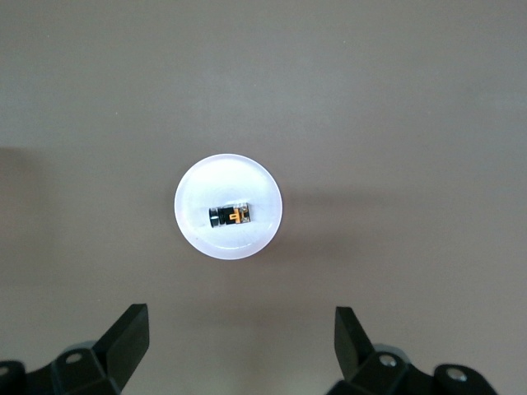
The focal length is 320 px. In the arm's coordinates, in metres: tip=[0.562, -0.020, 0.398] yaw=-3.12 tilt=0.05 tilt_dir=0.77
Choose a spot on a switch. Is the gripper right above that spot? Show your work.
Switch: pixel (230, 216)
Going straight down, the gripper lands at: (264, 200)
Error right in the picture ≈ -0.056 m
Error up in the picture ≈ -0.023 m
Picture right, in the arm's axes = (cos(yaw), sin(yaw)) = (cos(-3.12), sin(-3.12)) = (-1.000, -0.022)
Picture up, in the arm's axes = (-sin(yaw), cos(yaw)) = (0.022, -1.000)
Move = error right × picture right + error up × picture up = -0.056 × (-1.000, -0.022) + (-0.023) × (0.022, -1.000) = (0.055, 0.024) m
New position = tip + move = (0.562, -0.020) + (0.055, 0.024) = (0.617, 0.004) m
Distance to move = √(0.055² + 0.024²) = 0.060 m
Lined up (within 0.02 m)? 0.060 ≥ 0.02, so no
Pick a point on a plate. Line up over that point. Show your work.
Plate: pixel (198, 235)
Going straight down, the gripper lands at: (264, 200)
Error right in the picture ≈ -0.119 m
Error up in the picture ≈ -0.063 m
Picture right, in the arm's axes = (cos(yaw), sin(yaw)) = (cos(-3.12), sin(-3.12)) = (-1.000, -0.022)
Picture up, in the arm's axes = (-sin(yaw), cos(yaw)) = (0.022, -1.000)
Move = error right × picture right + error up × picture up = -0.119 × (-1.000, -0.022) + (-0.063) × (0.022, -1.000) = (0.118, 0.066) m
New position = tip + move = (0.562, -0.020) + (0.118, 0.066) = (0.680, 0.046) m
Distance to move = √(0.118² + 0.066²) = 0.135 m
Already lined up (within 0.02 m)? 0.135 ≥ 0.02, so no
